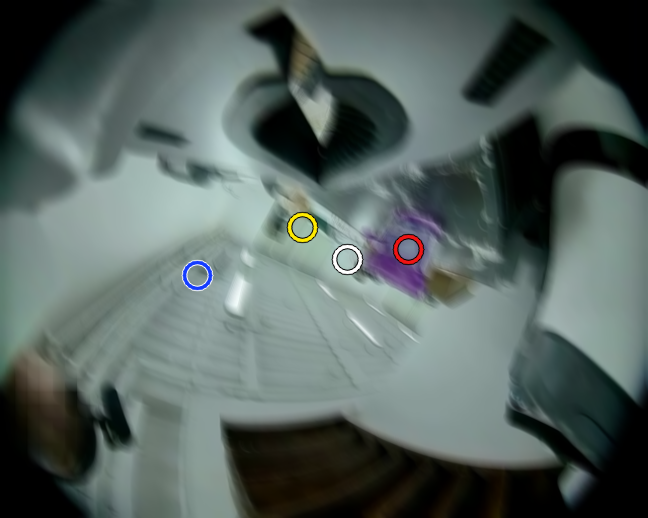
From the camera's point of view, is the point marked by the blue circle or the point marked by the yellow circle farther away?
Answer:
the point marked by the yellow circle
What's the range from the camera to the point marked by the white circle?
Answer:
4.91 m
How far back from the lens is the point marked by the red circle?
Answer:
0.30 m
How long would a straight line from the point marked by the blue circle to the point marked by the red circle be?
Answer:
3.37 m
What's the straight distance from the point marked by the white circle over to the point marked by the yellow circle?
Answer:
1.77 m
